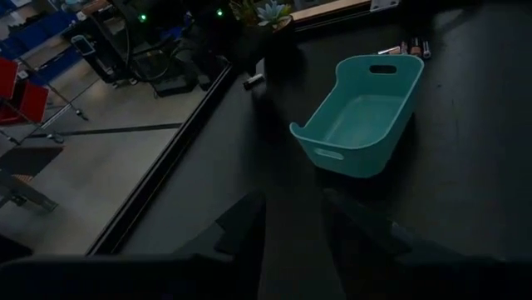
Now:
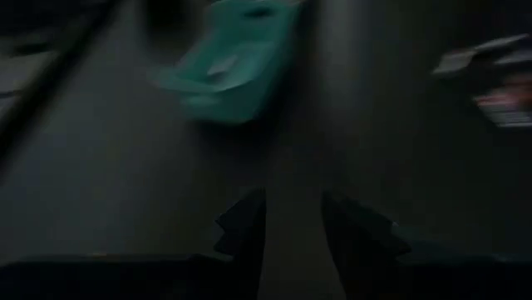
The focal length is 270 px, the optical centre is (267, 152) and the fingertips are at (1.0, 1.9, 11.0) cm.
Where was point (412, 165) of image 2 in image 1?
out of view
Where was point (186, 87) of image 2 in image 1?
[314, 139]
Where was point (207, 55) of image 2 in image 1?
[334, 108]
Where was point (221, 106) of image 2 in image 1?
[351, 161]
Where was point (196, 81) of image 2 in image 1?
[322, 132]
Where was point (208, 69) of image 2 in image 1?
[334, 121]
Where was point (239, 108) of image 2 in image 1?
[369, 164]
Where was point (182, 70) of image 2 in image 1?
[311, 123]
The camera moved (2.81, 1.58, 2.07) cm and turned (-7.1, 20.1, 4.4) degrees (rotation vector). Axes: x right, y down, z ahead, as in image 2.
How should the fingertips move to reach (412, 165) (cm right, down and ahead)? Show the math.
In image 1: out of view, so can't triangulate
Depth ≈ 22.4 cm
Right of the camera = (x − centre x) × depth ÷ focal length = (412 − 267) × 22.4 ÷ 270 = 12.0 cm
Down from the camera = (y − centre y) × depth ÷ focal length = (165 − 152) × 22.4 ÷ 270 = 1.1 cm
From the fingertips = (right, down, depth) − fingertips = (12.0, 1.1, 22.4) − (1.0, 1.9, 11.0) = (11.0, -0.8, 11.4) cm
Is that point where the fingertips would close? no
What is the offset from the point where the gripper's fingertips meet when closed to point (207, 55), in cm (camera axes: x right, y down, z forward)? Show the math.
In image 1: (334, 108)
Lens distortion: small
With the camera's turn undone = (334, 108) rotated by (7.1, -20.1, -4.4) degrees = (233, 72)
Shift in x = 233 − 207 = 26 px
Pixels from centre = 233 − 267 = -34 px
Depth = (focal length × move right − pixels from centre × move ahead) ÷ shift = (270 × 2.81 − (-34) × 2.07) ÷ 26 = (758.7 − (-70.38)) ÷ 26 = 829.08 ÷ 26 = 31.9 cm
Right of the camera = (x − centre x) × depth ÷ focal length = (207 − 267) × 31.9 ÷ 270 = -7.1 cm
Down from the camera = (y − centre y) × depth ÷ focal length = (55 − 152) × 31.9 ÷ 270 = -11.5 cm
From the fingertips = (right, down, depth) − fingertips = (-7.1, -11.5, 31.9) − (1.0, 1.9, 11.0) = (-8.1, -13.4, 20.9) cm
Is that point where the fingertips would close? no
